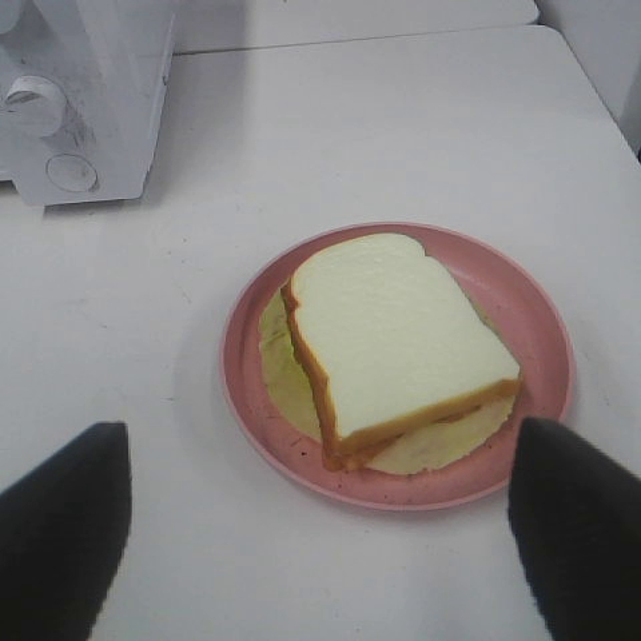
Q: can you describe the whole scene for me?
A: a round pink plate holds a sandwich with brown crusts and a pale yellow-green, leafy-looking layer sticking out from under the top slice. the plate rests on a scuffed white surface, and a grey object with round knob-like parts stands at the top left. two dark, blurry gripper fingers show at the lower left and right edges.
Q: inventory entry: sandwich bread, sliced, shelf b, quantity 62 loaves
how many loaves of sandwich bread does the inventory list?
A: the inventory lists 62 loaves.
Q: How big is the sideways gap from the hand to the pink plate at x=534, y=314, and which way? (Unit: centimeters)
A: Right by 14.1cm.
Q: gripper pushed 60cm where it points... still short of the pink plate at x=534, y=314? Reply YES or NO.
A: NO.
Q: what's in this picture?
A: a sandwich made with white bread sits on a pink plate on a white surface, with a grey object with round knobs in the top left corner.
